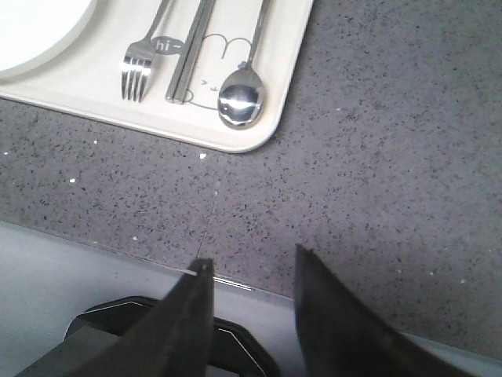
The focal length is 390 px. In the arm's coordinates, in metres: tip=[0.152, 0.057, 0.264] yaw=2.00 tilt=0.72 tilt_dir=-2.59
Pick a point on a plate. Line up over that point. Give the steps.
Plate: at (37, 27)
Spot straight below the gripper: (282, 306)
Gap right in the image ≈ -0.207 m
Gap up in the image ≈ 0.240 m
Image right, in the arm's axes = (cos(yaw), sin(yaw)) = (cos(2.00), sin(2.00)) = (-0.416, 0.909)
Image up, in the arm's axes = (-sin(yaw), cos(yaw)) = (-0.909, -0.416)
Move = gap right × image right + gap up × image up = -0.207 × (-0.416, 0.909) + 0.240 × (-0.909, -0.416) = (-0.132, -0.288) m
Goal = tip + move = (0.152, 0.057) + (-0.132, -0.288) = (0.020, -0.231) m
Distance to move = √((-0.132)² + (-0.288)²) = 0.317 m
Lined up already (within 0.02 m)? 0.317 ≥ 0.02, so no
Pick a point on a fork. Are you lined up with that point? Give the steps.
Fork: at (136, 66)
Spot straight below the gripper: (282, 306)
Gap right in the image ≈ -0.112 m
Gap up in the image ≈ 0.191 m
Image right, in the arm's axes = (cos(yaw), sin(yaw)) = (cos(2.00), sin(2.00)) = (-0.416, 0.909)
Image up, in the arm's axes = (-sin(yaw), cos(yaw)) = (-0.909, -0.416)
Move = gap right × image right + gap up × image up = -0.112 × (-0.416, 0.909) + 0.191 × (-0.909, -0.416) = (-0.127, -0.181) m
Goal = tip + move = (0.152, 0.057) + (-0.127, -0.181) = (0.025, -0.124) m
Distance to move = √((-0.127)² + (-0.181)²) = 0.221 m
Lined up (within 0.02 m)? 0.221 ≥ 0.02, so no
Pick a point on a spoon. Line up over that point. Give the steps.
Spoon: at (241, 97)
Spot straight below the gripper: (282, 306)
Gap right in the image ≈ -0.025 m
Gap up in the image ≈ 0.155 m
Image right, in the arm's axes = (cos(yaw), sin(yaw)) = (cos(2.00), sin(2.00)) = (-0.416, 0.909)
Image up, in the arm's axes = (-sin(yaw), cos(yaw)) = (-0.909, -0.416)
Move = gap right × image right + gap up × image up = -0.025 × (-0.416, 0.909) + 0.155 × (-0.909, -0.416) = (-0.130, -0.087) m
Goal = tip + move = (0.152, 0.057) + (-0.130, -0.087) = (0.022, -0.030) m
Distance to move = √((-0.130)² + (-0.087)²) = 0.156 m
Lined up already (within 0.02 m)? 0.156 ≥ 0.02, so no
